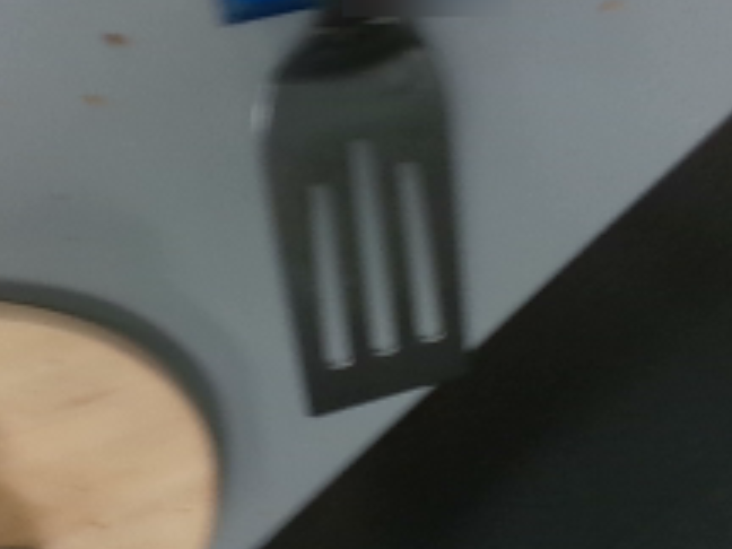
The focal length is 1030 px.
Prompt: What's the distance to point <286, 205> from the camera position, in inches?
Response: 8.9 inches

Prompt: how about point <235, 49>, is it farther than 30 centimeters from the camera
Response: Nope

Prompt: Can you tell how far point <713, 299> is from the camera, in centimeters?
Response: 41.4 centimeters

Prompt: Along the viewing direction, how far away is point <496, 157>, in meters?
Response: 0.237 meters

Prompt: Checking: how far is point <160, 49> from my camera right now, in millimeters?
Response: 206 millimeters

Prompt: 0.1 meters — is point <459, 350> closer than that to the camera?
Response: Nope

